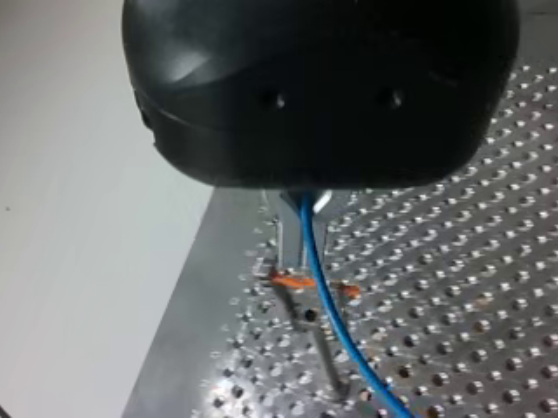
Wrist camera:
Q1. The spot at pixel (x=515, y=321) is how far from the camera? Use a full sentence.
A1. From the viewpoint of this photo, the spot at pixel (x=515, y=321) is 33.8 centimeters away.

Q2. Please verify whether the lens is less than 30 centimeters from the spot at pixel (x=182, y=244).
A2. No

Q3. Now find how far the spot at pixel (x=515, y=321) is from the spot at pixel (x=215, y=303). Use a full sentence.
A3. The actual distance between the spot at pixel (x=215, y=303) and the spot at pixel (x=515, y=321) is close to 19.8 centimeters.

